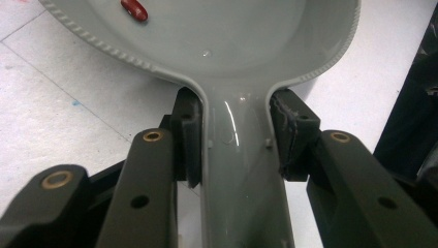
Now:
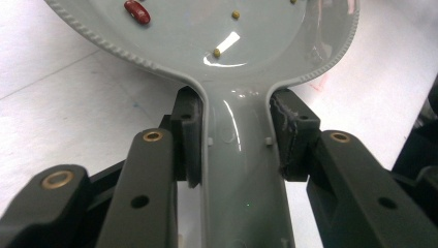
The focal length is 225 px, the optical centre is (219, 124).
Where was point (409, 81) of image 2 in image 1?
[403, 21]
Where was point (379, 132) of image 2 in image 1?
[371, 88]
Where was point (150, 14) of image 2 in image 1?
moved
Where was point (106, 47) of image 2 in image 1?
moved
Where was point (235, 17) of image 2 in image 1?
out of view
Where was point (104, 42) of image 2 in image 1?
moved
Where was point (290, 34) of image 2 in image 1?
out of view
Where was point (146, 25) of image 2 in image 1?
moved
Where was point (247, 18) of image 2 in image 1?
out of view
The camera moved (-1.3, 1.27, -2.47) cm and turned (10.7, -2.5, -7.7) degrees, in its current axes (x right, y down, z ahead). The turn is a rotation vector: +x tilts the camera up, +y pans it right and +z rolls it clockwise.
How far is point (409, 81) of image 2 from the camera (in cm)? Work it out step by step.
Match in image 1: (403, 21)
Lens distortion: small
Corrected for the turn = (403, 21) rotated by (-10.7, 2.5, 7.7) degrees = (418, 90)
Shift in x = 418 - 409 = 9 px, too small to triangulate
Depth: about 22.0 cm
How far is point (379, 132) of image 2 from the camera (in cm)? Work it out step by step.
Match in image 1: (371, 88)
Lens distortion: small
Corrected for the turn = (371, 88) rotated by (-10.7, 2.5, 7.7) degrees = (386, 152)
Shift in y = 152 - 132 = 20 px
Pixels from centre = 152 - 124 = 28 px
Depth = (focal length * move down - pixels from centre * move ahead) / shift = (225 * 1.27 - 28 * (-2.47)) / 20 = (285.75 - (-69.16)) / 20 = 354.91 / 20 = 17.7 cm
